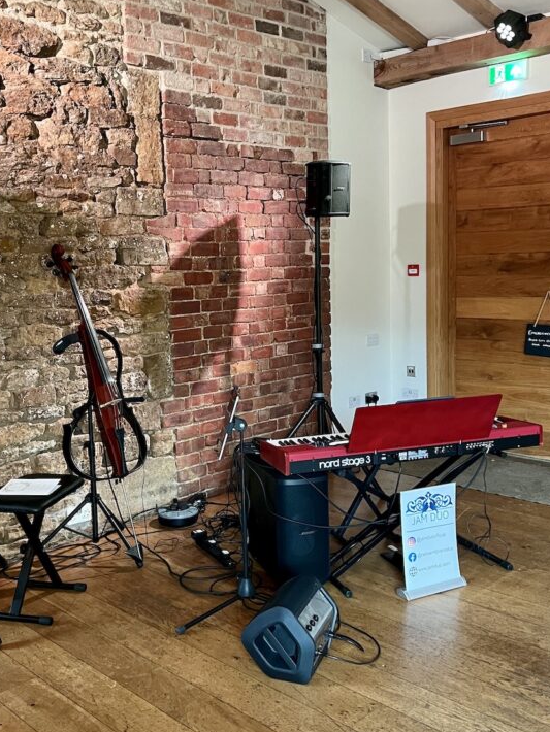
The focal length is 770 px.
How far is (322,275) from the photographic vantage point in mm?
5314

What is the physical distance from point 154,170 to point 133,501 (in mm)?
1834

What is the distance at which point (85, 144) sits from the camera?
3.89 m

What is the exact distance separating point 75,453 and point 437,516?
71.8 inches

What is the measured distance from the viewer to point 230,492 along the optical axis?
478 centimetres

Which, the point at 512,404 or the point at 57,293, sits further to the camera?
the point at 512,404

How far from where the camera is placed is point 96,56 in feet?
12.8

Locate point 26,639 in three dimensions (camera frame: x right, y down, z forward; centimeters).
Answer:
(-96, 106, 297)

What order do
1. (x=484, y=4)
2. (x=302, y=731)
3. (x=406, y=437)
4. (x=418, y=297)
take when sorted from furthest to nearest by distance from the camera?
1. (x=418, y=297)
2. (x=484, y=4)
3. (x=406, y=437)
4. (x=302, y=731)

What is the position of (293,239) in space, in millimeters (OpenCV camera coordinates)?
(121, -839, 5120)

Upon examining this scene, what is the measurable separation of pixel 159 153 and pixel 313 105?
1.43 meters

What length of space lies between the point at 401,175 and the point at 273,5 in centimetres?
159

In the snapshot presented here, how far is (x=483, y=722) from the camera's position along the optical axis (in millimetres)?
2455

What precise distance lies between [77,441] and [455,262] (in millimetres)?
3133

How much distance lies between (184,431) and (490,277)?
250cm

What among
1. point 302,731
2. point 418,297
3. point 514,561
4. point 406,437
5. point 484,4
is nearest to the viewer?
point 302,731

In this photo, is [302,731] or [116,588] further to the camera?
[116,588]

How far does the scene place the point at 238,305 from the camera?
4.77 metres

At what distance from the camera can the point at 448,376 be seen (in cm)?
577

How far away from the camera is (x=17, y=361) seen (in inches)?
146

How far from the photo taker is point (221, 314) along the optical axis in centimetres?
468

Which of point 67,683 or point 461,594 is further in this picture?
point 461,594

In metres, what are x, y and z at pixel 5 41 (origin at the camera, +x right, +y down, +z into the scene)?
(-1.27, -1.53, 3.54)
